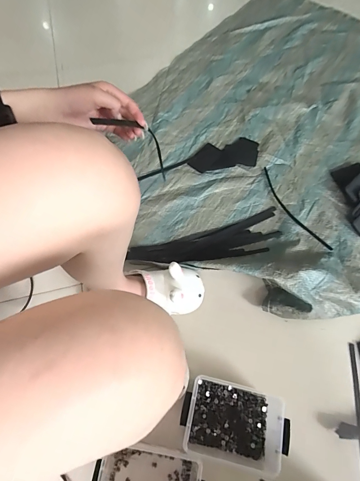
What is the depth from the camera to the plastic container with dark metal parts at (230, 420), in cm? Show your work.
Edges: (187, 413), (289, 443)
True size across the line of sight ≈ 20.3 cm
Apparent size = √((289 - 187)² + (443 - 413)²) = 106 px
Focal length ≈ 280 px
Depth = focal length × true size / apparent size = 280 × 20.3 / 106 = 53.6 cm
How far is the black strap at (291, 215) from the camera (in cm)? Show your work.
Edges: (263, 170), (330, 251)
True size across the line of sight ≈ 29.2 cm
Apparent size = √((330 - 263)² + (251 - 170)²) = 105 px
Depth = focal length × true size / apparent size = 280 × 29.2 / 105 = 77.9 cm
